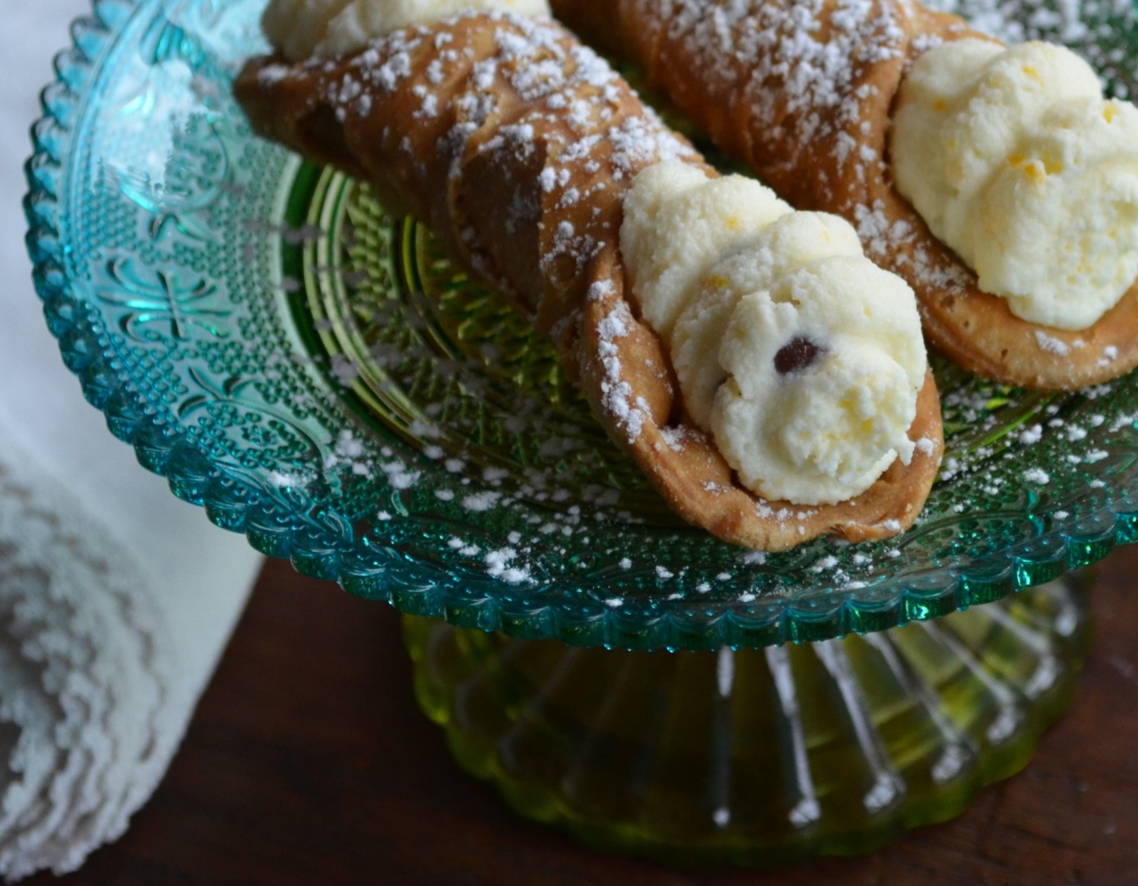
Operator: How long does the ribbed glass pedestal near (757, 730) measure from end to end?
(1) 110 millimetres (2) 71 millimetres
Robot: 1
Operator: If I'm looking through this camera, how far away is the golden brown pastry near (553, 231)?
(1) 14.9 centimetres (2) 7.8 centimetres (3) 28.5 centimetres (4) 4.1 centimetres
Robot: 3
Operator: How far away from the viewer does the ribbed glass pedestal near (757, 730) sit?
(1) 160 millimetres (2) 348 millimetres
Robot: 2
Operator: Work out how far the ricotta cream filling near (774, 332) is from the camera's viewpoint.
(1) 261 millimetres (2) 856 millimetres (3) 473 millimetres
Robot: 1
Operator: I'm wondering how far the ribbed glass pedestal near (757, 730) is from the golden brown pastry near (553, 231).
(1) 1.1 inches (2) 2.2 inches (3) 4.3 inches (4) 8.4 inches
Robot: 3
